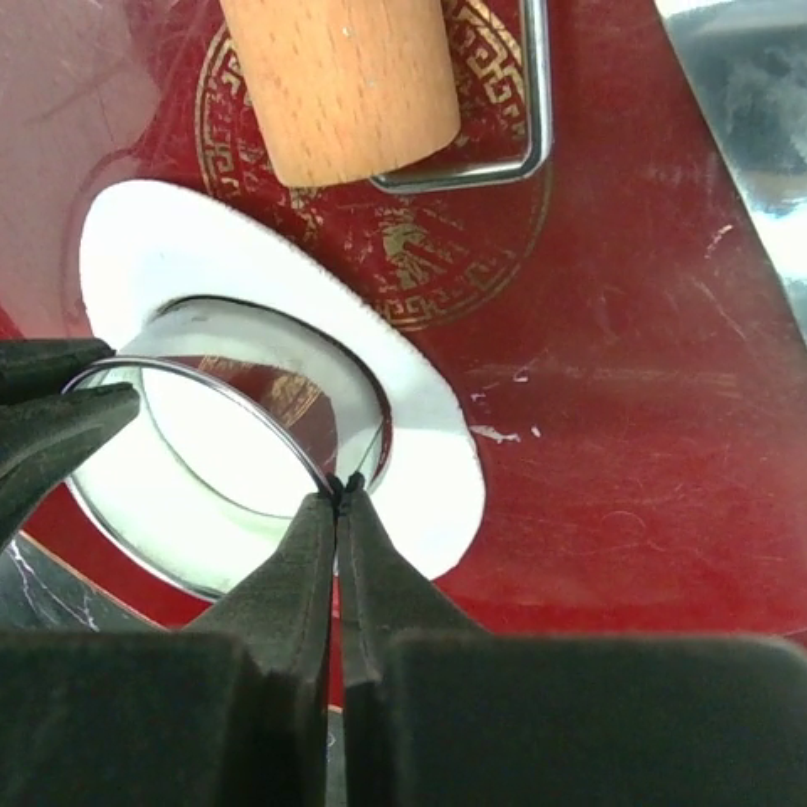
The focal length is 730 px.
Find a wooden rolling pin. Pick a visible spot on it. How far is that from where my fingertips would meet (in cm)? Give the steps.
Where the fingertips would meet: pixel (309, 497), depth ~ 14.9 cm
Wooden rolling pin: pixel (343, 59), depth ~ 9.6 cm
Forward = object depth - fingertip depth = 9.6 - 14.9 = -5.3 cm
Right of the fingertips ~ 0.7 cm
Down from the fingertips ~ -6.4 cm
Total distance = sqrt(forward**2 + right**2 + down**2) = sqrt((-5.3)**2 + 0.7**2 + (-6.4)**2) = 8.3 cm
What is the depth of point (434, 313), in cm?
14.9
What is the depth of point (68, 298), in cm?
18.5
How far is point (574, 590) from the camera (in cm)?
18.1
